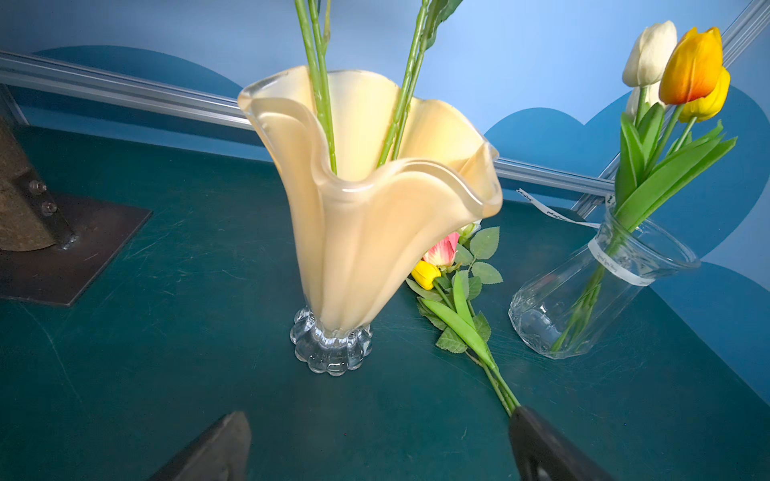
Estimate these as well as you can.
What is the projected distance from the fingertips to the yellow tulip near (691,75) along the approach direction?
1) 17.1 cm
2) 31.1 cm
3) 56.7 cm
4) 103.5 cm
1) 17.1 cm
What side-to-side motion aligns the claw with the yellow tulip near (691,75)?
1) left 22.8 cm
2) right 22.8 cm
2) right 22.8 cm
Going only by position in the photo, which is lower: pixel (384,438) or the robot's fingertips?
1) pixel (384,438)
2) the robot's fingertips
1) pixel (384,438)
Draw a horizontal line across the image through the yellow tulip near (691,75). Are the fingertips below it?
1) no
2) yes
2) yes
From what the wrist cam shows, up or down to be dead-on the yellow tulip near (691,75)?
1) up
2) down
1) up
